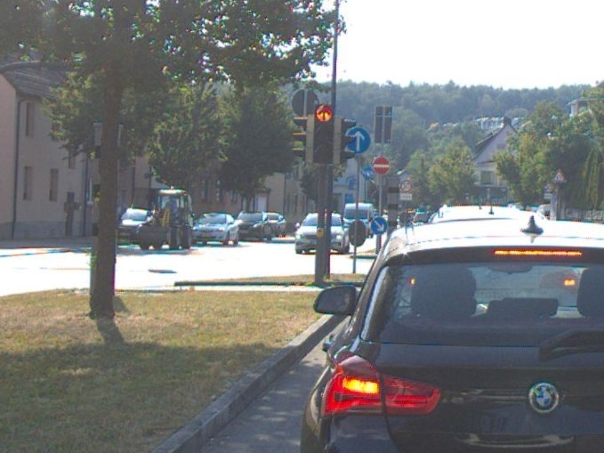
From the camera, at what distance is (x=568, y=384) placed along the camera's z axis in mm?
4846

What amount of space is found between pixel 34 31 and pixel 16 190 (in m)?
47.9

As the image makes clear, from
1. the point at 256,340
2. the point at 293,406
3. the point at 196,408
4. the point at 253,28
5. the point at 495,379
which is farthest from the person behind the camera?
the point at 253,28

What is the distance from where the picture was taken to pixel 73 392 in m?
11.1

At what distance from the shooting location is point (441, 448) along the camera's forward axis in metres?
4.75

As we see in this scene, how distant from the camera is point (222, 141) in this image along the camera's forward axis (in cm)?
7940

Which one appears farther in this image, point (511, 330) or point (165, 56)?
point (165, 56)

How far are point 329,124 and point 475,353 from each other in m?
23.9

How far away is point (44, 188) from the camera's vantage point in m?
66.3

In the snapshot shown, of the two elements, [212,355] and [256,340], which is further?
[256,340]

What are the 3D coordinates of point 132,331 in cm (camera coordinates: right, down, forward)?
(-190, 113, 1659)

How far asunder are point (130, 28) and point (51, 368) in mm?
6036

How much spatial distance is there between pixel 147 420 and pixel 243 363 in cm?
364

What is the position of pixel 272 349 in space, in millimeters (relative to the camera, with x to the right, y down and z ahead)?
(-278, 1165, 14449)

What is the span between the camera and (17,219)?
63.2m

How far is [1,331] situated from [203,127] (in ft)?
204

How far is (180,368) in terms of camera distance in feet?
41.7

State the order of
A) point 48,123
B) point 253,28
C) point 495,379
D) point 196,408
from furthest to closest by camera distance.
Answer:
1. point 48,123
2. point 253,28
3. point 196,408
4. point 495,379

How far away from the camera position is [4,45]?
16144 millimetres

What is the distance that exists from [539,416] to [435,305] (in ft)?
1.97

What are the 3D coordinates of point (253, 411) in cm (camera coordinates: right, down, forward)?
(-35, 131, 1088)

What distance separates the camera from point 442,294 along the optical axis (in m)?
6.16
